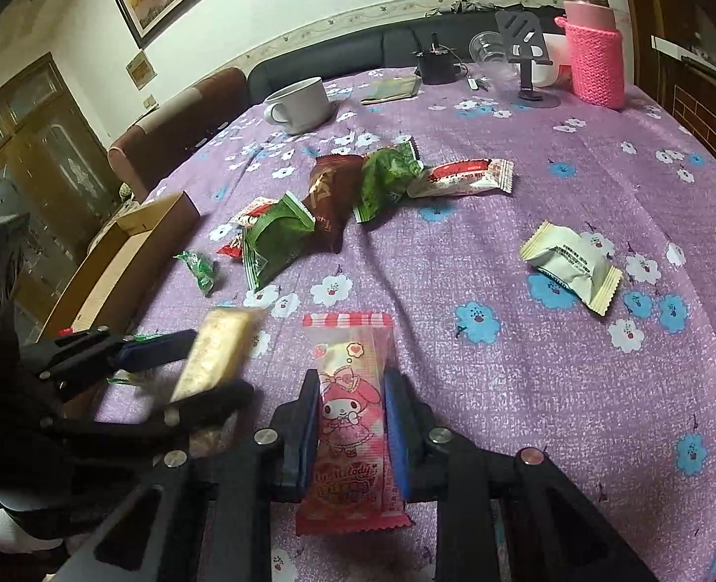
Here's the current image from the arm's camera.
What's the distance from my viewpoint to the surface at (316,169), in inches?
8.0 inches.
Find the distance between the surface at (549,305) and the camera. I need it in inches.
4.9 inches.
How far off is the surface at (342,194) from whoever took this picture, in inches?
7.6 inches.
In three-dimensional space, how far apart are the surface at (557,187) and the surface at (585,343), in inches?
4.9 inches.
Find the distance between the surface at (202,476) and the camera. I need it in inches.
2.3 inches.
